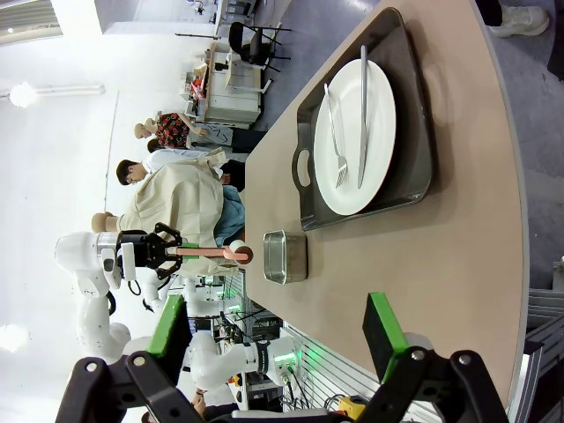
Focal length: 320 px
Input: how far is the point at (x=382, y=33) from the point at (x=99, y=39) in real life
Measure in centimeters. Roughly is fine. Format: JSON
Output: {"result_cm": 419}
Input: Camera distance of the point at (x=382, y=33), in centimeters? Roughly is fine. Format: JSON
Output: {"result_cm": 42}
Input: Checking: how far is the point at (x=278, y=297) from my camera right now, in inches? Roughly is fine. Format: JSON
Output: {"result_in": 36}
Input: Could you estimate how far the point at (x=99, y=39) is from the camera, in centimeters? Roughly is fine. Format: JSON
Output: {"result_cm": 315}
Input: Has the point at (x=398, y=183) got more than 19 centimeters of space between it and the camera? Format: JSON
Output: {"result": true}
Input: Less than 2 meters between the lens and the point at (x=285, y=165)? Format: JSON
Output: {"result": true}
